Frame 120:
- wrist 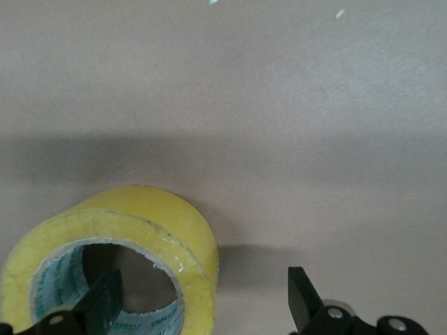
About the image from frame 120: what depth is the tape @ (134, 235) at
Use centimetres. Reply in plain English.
Maybe 12.5 cm.

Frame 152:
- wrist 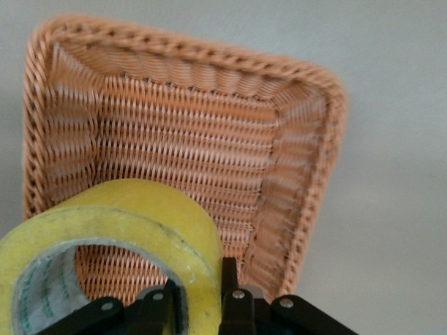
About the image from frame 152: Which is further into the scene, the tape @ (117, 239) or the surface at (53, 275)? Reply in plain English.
The surface at (53, 275) is more distant.

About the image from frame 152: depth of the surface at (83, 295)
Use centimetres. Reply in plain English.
I'd say 17.8 cm.

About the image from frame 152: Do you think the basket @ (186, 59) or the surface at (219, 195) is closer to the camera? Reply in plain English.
The basket @ (186, 59) sits closer.

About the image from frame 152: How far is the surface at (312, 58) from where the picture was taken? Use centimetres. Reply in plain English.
27.2 cm, roughly.

